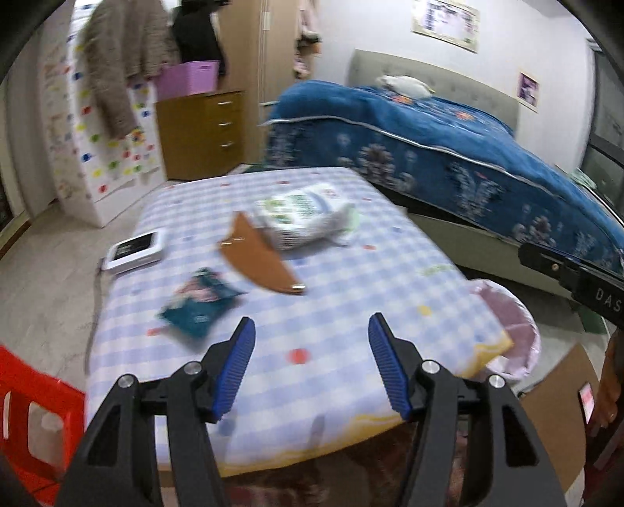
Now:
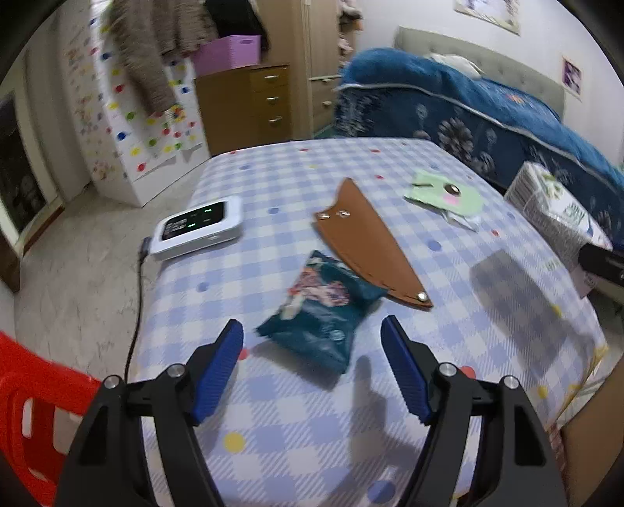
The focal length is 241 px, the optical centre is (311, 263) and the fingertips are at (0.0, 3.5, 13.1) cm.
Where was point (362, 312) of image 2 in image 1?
[224, 306]
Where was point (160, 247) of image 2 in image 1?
[111, 265]
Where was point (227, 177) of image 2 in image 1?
[162, 211]
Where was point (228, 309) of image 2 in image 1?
[150, 306]
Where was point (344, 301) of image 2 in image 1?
[214, 299]
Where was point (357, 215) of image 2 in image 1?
[249, 239]
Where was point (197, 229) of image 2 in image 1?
[134, 253]
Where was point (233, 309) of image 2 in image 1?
[153, 306]
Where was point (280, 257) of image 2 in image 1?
[187, 272]
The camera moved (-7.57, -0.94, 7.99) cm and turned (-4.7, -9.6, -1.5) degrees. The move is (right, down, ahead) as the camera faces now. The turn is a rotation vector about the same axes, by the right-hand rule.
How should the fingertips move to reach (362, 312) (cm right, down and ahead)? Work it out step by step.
Same point in image 1: (224, 306)
Lens distortion: too large to triangulate
Estimated depth ≈ 14.4 cm
Right of the camera ≈ 3.2 cm
Down from the camera ≈ 3.0 cm
From the fingertips = (right, down, depth) - fingertips = (3.2, 3.0, 14.4) - (0.0, 3.5, 13.1) = (3.2, -0.5, 1.3) cm
Between the fingers? maybe
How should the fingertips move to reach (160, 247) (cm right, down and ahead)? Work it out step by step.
Same point in image 1: (111, 265)
Lens distortion: too large to triangulate
Estimated depth ≈ 18.5 cm
Right of the camera ≈ -13.6 cm
Down from the camera ≈ -1.4 cm
From the fingertips = (right, down, depth) - fingertips = (-13.6, -1.4, 18.5) - (0.0, 3.5, 13.1) = (-13.6, -4.9, 5.4) cm
Between the fingers? no
